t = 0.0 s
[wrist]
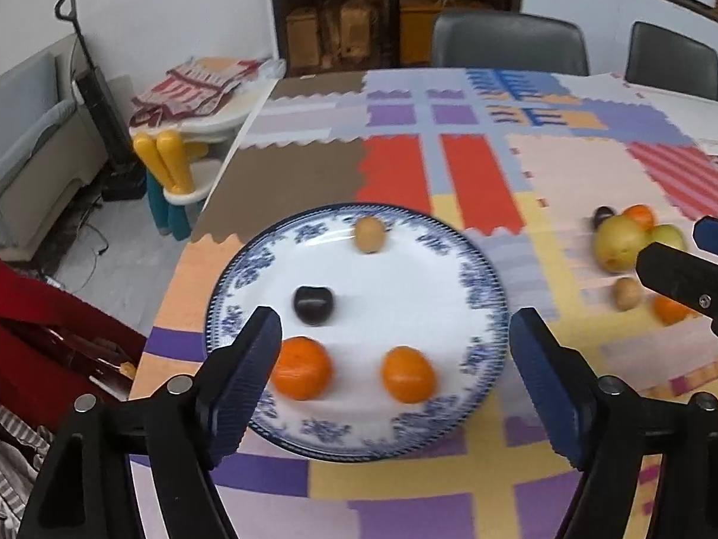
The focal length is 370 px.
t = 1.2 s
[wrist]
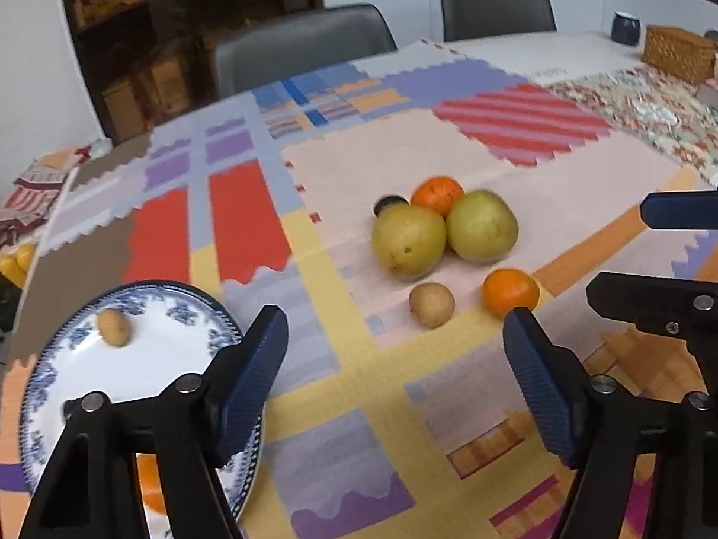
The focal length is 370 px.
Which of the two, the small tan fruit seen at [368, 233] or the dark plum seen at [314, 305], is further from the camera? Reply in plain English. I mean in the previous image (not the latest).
The small tan fruit is farther.
